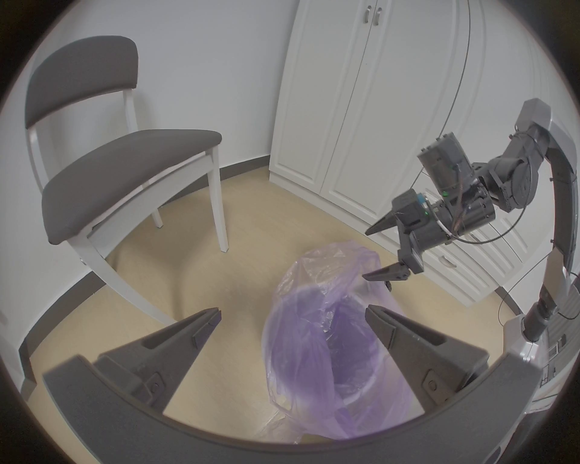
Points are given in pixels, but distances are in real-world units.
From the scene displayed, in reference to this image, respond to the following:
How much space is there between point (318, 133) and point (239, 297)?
0.805 metres

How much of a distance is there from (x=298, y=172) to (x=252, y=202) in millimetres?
325

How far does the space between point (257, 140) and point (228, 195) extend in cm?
49.6

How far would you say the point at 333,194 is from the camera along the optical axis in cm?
82.5

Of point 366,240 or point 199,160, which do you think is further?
point 366,240

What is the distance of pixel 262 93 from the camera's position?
80.1 cm

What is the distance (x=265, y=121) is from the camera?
97.6cm

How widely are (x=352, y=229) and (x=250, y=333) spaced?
734mm

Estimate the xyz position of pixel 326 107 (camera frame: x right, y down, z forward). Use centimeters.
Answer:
(17.3, -58.4, 60.4)

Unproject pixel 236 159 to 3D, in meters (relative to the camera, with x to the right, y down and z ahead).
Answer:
(-0.361, -0.504, 0.985)

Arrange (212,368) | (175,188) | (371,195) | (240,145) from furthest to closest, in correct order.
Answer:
(240,145) > (371,195) > (212,368) > (175,188)

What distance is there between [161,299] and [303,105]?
103.1 cm

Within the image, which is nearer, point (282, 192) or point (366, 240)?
point (366, 240)

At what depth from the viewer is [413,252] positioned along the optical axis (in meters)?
0.174

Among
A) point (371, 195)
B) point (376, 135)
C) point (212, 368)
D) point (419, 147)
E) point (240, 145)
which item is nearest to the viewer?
point (212, 368)

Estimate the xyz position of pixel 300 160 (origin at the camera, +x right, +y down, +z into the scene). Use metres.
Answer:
(0.061, -0.410, 0.840)

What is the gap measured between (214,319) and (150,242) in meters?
0.730

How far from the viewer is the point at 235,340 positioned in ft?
1.278

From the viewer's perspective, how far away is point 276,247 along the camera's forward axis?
67.2 centimetres

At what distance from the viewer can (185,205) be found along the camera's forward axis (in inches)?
29.61

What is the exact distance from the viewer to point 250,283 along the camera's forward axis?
533 mm

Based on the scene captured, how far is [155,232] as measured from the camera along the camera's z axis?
587mm

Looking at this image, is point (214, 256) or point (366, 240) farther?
point (366, 240)
